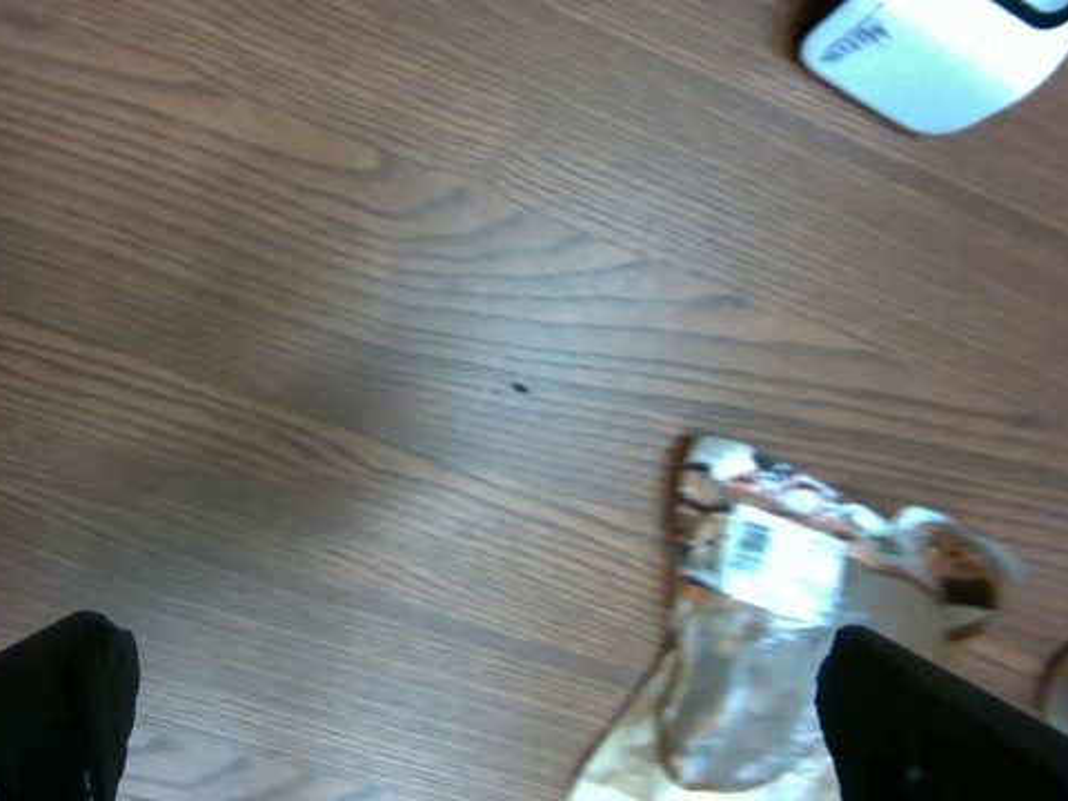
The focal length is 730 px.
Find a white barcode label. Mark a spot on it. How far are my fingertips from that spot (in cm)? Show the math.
Where the fingertips would meet: at (466, 658), depth ≈ 9.5 cm
White barcode label: at (784, 559), depth ≈ 36.9 cm
Ahead = object depth − fingertip depth = 36.9 − 9.5 = 27.4 cm
Right of the fingertips ≈ 16.0 cm
Down from the fingertips ≈ 4.7 cm
Straight-line distance = √(ahead² + right² + down²) = √(27.4² + 16.0² + 4.7²) = 32.1 cm
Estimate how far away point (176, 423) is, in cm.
32.1
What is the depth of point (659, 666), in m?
0.37
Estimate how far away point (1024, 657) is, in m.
0.40
